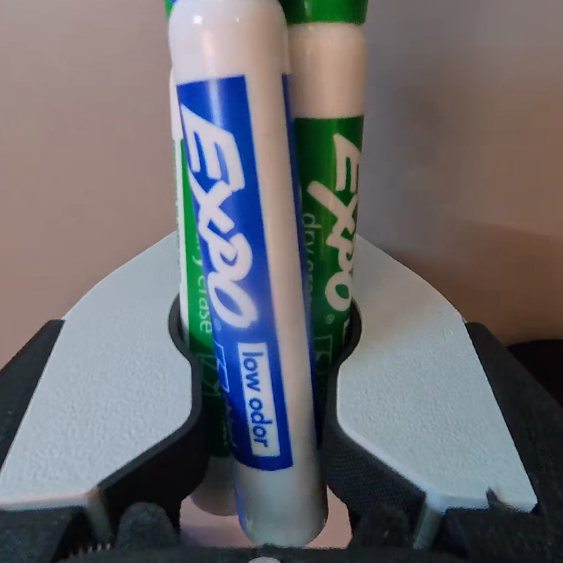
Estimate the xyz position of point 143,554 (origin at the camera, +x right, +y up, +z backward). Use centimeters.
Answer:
(-1.6, -3.1, -5.3)

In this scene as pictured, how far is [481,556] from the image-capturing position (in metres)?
0.058

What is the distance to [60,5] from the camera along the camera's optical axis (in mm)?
126

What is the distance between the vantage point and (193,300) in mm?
89

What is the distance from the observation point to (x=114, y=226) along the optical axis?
163mm

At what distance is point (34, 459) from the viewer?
66mm

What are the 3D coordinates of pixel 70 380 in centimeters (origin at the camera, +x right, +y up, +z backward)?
(-3.7, -1.7, -7.9)

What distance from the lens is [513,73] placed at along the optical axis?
127 millimetres

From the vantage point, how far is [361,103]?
0.077 metres

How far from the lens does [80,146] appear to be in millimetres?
148

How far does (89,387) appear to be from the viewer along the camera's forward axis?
0.255ft

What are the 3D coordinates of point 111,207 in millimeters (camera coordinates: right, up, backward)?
(-60, 26, -159)
